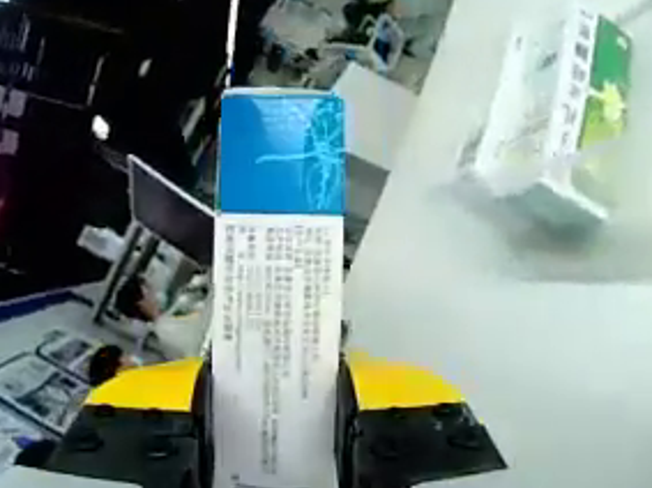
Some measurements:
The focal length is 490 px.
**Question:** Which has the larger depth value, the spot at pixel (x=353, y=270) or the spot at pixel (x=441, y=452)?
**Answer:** The spot at pixel (x=353, y=270).

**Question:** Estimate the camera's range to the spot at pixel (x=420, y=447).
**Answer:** Around 3.1 in.

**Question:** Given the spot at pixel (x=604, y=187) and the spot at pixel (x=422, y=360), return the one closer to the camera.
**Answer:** The spot at pixel (x=604, y=187).

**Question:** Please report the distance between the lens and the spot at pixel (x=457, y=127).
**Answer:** Around 12.8 in.

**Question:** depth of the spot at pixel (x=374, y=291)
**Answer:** Around 13.8 in.

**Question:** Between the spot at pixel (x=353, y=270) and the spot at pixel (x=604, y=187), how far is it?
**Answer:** Around 11.3 in.

